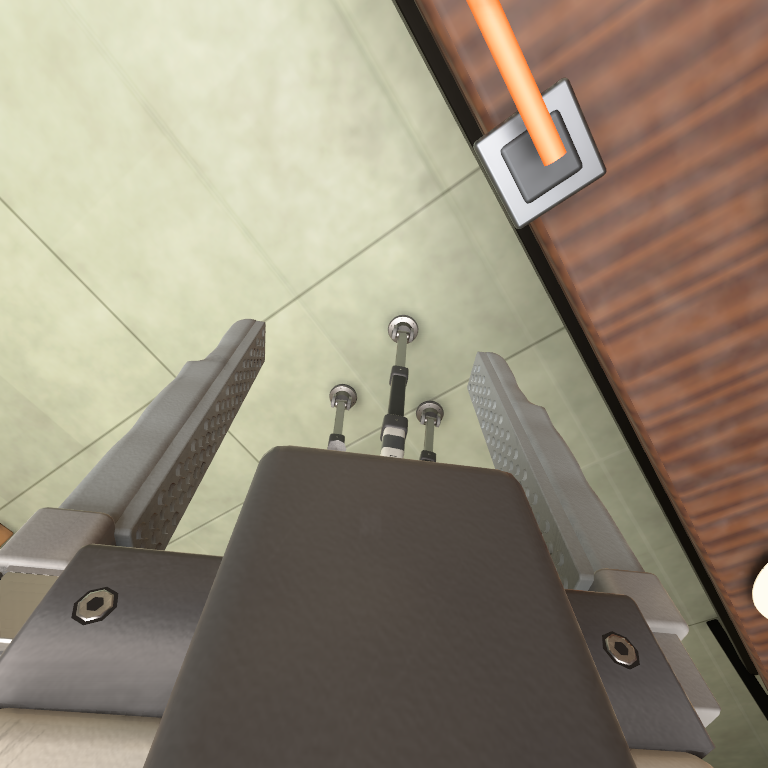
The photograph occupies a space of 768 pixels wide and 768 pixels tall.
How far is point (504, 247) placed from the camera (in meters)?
1.261

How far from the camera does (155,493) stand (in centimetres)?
8.2

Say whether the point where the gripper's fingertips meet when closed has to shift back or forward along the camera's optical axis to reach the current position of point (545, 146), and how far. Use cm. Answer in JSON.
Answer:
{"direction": "forward", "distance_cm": 19.3}

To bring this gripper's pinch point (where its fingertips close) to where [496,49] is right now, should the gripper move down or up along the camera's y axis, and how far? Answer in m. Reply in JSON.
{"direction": "up", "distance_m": 0.249}

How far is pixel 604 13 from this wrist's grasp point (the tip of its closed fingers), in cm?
47.4

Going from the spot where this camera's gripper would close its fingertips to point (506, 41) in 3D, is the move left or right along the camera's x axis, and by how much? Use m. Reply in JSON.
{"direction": "right", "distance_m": 0.099}

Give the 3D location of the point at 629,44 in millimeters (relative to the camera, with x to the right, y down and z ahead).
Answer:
(240, -332, 422)

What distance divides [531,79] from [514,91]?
0.014 m

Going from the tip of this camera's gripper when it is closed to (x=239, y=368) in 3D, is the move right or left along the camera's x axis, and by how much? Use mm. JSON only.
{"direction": "left", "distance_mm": 39}

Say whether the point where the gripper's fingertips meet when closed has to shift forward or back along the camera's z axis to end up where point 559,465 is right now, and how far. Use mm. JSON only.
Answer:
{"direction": "back", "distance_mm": 60}

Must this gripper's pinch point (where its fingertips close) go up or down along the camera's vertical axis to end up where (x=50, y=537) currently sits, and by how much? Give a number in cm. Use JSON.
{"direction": "down", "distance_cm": 3.5}

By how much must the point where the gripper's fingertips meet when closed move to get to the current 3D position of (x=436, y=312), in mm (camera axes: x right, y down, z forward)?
(172, -215, 1196)

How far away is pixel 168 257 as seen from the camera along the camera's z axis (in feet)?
4.379

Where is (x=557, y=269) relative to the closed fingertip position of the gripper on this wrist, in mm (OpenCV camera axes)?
(222, -132, 369)

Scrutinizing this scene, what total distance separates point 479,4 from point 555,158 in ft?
0.413

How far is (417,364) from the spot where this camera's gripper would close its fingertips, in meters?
1.291

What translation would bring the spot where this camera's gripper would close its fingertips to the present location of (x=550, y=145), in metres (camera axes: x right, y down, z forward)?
(0.144, -0.188, 0.192)

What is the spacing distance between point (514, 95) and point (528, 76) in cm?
1.5

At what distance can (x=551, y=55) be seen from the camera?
1.409ft

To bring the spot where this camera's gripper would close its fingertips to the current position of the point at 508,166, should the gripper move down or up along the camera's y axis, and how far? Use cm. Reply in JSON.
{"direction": "up", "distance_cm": 19.9}
